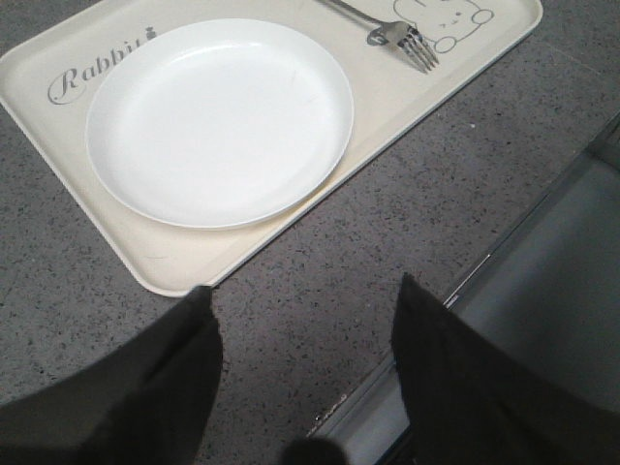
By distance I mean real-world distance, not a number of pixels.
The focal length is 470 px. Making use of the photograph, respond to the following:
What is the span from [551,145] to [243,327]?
0.790ft

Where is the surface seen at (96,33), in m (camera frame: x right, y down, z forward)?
(-0.181, -0.150, 0.405)

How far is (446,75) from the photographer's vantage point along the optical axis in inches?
14.39

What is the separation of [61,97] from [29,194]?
0.087m

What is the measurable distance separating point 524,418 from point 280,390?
0.688 ft

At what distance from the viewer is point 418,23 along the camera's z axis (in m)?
0.395

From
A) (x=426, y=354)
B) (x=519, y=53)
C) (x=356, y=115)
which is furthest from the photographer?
(x=519, y=53)

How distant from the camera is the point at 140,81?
1.192 ft

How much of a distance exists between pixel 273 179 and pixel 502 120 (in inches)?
6.70

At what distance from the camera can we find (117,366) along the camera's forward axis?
0.258ft

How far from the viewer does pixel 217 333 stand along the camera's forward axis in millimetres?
114

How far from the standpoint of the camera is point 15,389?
0.870ft

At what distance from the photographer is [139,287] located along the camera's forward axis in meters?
0.292

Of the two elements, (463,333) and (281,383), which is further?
(281,383)

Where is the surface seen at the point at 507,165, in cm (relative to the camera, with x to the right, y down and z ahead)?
(13.4, -3.1, 32.5)

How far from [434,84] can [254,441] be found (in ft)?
0.893

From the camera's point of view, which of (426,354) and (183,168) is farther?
(183,168)

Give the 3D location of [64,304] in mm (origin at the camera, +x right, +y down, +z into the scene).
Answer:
(-148, 56, 288)

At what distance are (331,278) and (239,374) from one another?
7.6 centimetres

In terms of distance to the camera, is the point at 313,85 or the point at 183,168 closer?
the point at 183,168

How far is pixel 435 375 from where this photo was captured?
0.095 metres

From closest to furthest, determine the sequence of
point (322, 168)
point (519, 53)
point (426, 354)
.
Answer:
point (426, 354)
point (322, 168)
point (519, 53)

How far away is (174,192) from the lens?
32.0 centimetres
